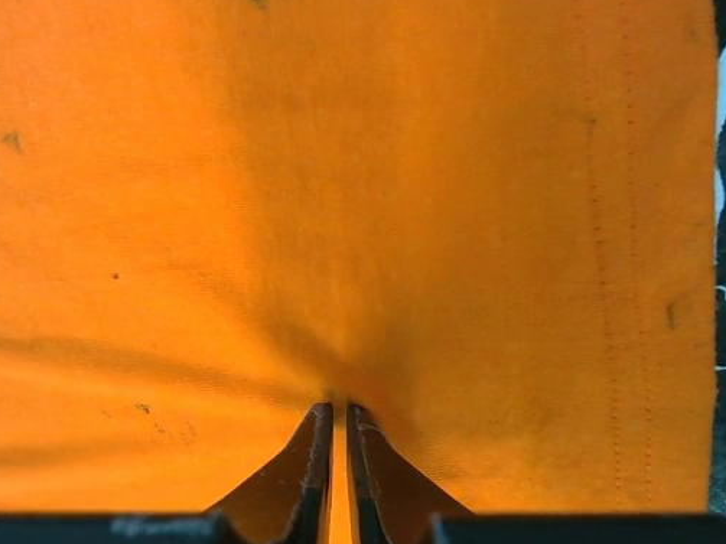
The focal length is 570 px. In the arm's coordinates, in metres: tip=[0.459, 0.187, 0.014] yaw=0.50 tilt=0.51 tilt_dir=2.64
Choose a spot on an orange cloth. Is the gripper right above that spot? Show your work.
Orange cloth: pixel (176, 220)
Where the gripper would land: (344, 408)
Offset right in the image ~ -0.039 m
Offset up in the image ~ 0.051 m
Image right, in the arm's axes = (cos(yaw), sin(yaw)) = (cos(0.50), sin(0.50)) = (0.878, 0.479)
Image up, in the arm's axes = (-sin(yaw), cos(yaw)) = (-0.479, 0.878)
Move = offset right * image right + offset up * image up = -0.039 * (0.878, 0.479) + 0.051 * (-0.479, 0.878) = (-0.059, 0.026) m
Target = tip + move = (0.459, 0.187) + (-0.059, 0.026) = (0.400, 0.213) m
Length of the move = sqrt((-0.059)**2 + 0.026**2) = 0.064 m
Lined up (within 0.02 m)? 0.064 >= 0.02, so no
